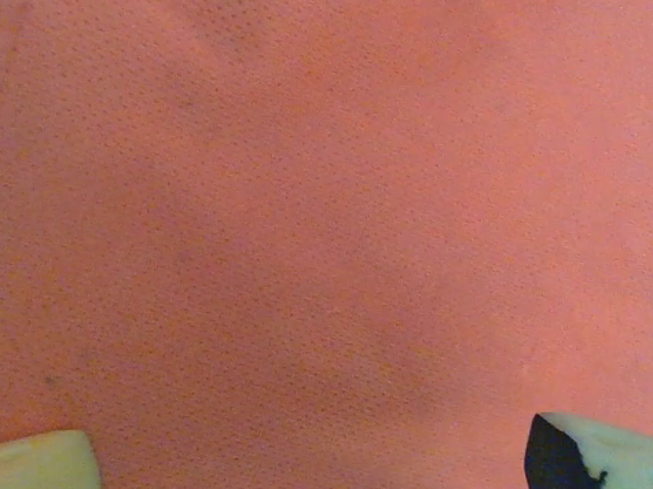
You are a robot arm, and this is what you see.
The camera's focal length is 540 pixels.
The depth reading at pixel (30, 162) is 3.4 inches.
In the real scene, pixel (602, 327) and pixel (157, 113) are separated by 4.4 inches, point to point.
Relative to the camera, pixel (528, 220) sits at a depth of 4.7 inches.
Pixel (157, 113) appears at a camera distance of 3.6 inches.
